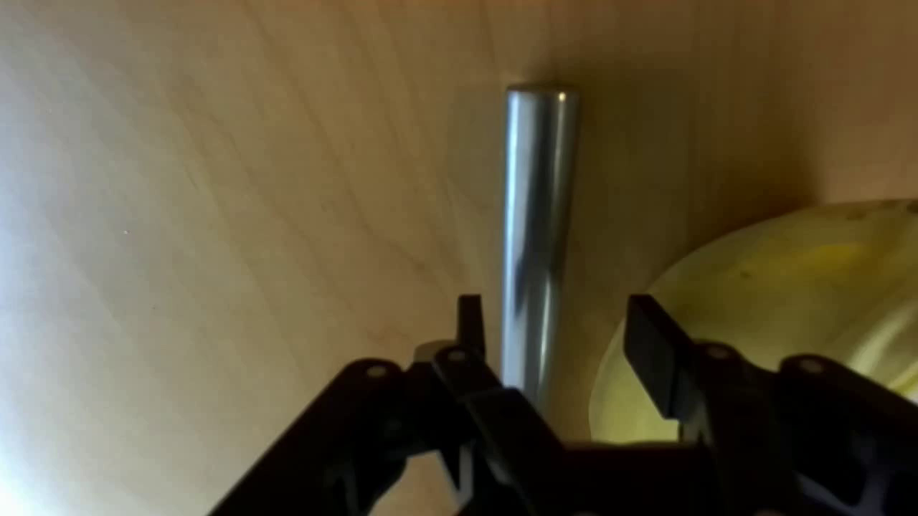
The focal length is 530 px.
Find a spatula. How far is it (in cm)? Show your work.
Location: (536, 244)
Endpoints: (503, 245), (565, 248)
Span in the image = √((565 − 503)² + (248 − 245)²) = 62 px
True span ≈ 2.0 cm
Distance = focal length × true span ÷ span in the image = 530 × 2.0 ÷ 62 = 17.1 cm
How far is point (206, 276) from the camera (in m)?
0.211
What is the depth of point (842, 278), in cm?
13.3
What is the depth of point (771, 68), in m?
0.150
